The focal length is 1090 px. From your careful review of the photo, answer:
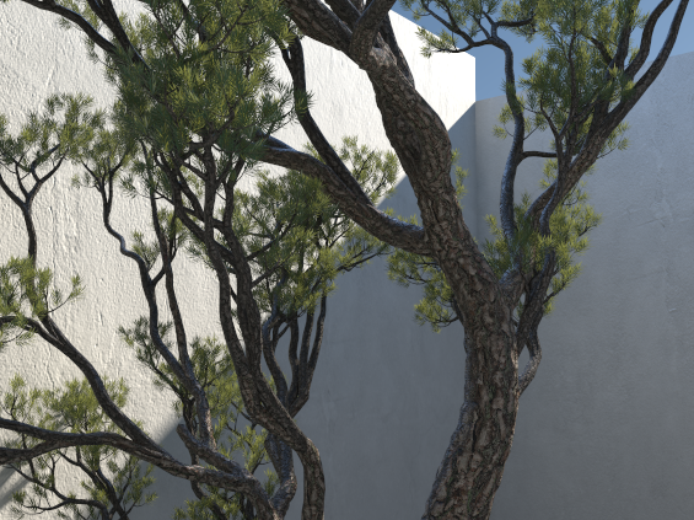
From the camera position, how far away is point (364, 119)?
525cm

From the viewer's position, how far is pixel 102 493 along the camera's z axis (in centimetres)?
325

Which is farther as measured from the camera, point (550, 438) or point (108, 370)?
point (550, 438)

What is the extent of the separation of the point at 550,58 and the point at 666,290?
2645mm

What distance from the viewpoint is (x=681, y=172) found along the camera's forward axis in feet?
17.4

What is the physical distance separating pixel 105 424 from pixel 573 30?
6.38 feet

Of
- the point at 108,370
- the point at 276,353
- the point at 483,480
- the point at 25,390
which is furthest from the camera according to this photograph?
the point at 276,353

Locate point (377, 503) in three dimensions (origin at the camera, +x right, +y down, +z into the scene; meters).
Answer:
(0.14, 1.13, 4.99)

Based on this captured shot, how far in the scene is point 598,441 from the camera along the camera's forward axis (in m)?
5.35

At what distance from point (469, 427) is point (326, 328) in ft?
7.98

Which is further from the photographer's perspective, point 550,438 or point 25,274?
point 550,438

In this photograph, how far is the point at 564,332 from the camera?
5.56m

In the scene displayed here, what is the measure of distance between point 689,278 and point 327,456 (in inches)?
77.1

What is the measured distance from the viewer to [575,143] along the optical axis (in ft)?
9.19

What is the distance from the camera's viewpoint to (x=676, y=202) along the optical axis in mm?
5307

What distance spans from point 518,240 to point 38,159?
4.12ft

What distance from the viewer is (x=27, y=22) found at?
12.4 feet

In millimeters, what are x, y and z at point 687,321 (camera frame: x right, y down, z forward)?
(1636, 293, 5174)

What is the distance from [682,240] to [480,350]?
3.05 meters

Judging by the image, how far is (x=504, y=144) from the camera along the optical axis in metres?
5.96

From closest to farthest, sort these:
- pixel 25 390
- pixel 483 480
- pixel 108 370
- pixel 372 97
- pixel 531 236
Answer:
pixel 483 480
pixel 531 236
pixel 25 390
pixel 108 370
pixel 372 97

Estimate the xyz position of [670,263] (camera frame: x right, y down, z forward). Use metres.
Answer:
(1.57, 0.02, 5.27)
